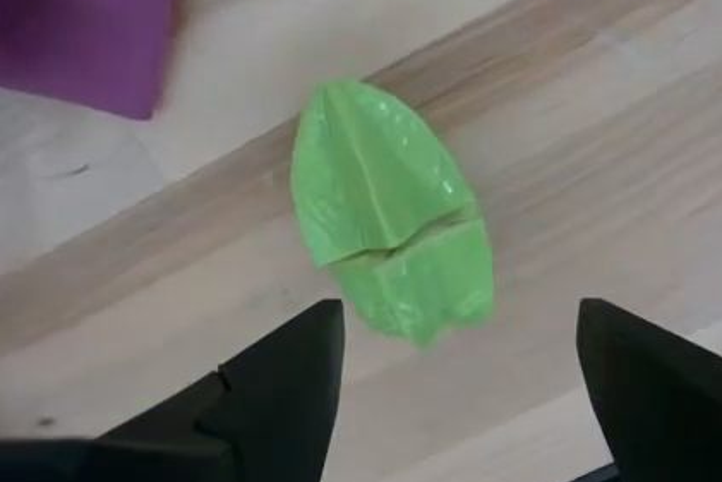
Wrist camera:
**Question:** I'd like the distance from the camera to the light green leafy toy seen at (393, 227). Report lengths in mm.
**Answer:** 142 millimetres.

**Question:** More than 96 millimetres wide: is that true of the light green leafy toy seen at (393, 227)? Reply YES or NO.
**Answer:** NO.

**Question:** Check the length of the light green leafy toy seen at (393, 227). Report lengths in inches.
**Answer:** 2.8 inches.

